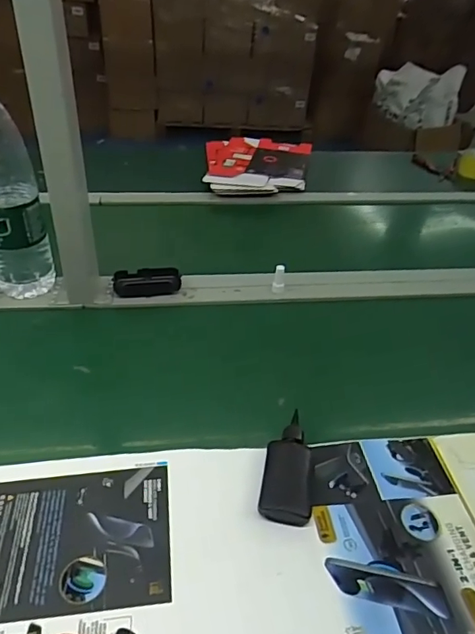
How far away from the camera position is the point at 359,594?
0.47 m

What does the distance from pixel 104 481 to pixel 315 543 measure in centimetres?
23.2

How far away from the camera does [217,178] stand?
117.6 cm

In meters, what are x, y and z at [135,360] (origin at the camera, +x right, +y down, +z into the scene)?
(-0.191, 0.081, 0.934)

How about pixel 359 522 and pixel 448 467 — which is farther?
pixel 448 467

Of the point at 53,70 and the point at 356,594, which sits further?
the point at 53,70

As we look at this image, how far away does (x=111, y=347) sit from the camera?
0.91 meters

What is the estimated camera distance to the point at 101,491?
0.53 meters

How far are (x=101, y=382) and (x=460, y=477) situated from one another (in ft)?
2.10

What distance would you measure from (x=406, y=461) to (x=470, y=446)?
87 mm

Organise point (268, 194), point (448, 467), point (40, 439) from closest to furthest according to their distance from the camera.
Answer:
point (448, 467) < point (40, 439) < point (268, 194)

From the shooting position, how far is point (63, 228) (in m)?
0.71

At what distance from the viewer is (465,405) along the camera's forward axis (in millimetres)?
901

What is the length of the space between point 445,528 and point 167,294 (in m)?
0.54

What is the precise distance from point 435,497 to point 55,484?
41.5cm

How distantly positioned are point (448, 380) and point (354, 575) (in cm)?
55.2

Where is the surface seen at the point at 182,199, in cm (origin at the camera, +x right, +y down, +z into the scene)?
(-12.1, -25.8, 109.6)

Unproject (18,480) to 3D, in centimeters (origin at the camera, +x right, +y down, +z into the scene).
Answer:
(-23.6, 17.6, 53.7)

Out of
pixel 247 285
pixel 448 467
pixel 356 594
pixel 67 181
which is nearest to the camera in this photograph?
pixel 356 594

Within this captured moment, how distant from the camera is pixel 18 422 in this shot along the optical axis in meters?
0.94

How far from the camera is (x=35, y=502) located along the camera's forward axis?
518 mm

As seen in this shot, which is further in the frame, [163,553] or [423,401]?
[423,401]

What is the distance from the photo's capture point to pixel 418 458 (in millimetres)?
596
